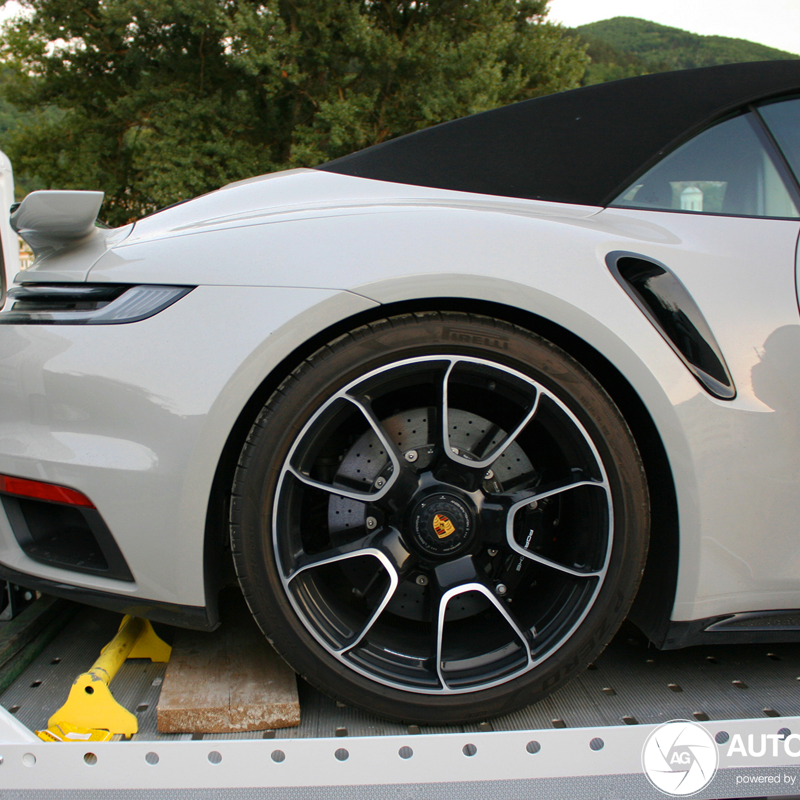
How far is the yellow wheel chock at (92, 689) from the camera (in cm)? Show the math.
Opposite edges: (148, 619), (57, 741)
Physical span ≈ 26.9 cm
Span in the image = sqrt((148 - 57)^2 + (741 - 619)^2) = 152 px
Focal length ≈ 660 px
Distance = focal length * physical span / span in the image = 660 * 26.9 / 152 = 116.8 cm
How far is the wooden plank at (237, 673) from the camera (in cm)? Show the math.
Opposite edges: (157, 705), (299, 705)
Physical span ≈ 26.5 cm
Span in the image = 299 - 157 = 142 px
Distance = focal length * physical span / span in the image = 660 * 26.5 / 142 = 123.2 cm
